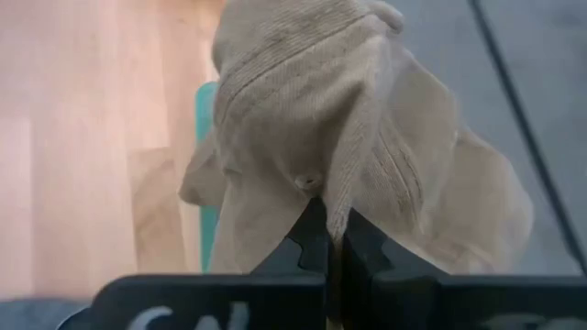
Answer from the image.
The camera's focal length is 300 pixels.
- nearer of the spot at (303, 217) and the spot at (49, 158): The spot at (303, 217)
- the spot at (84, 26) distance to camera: 350mm
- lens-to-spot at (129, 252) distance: 302mm
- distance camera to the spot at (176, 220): 318mm
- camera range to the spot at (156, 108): 342mm
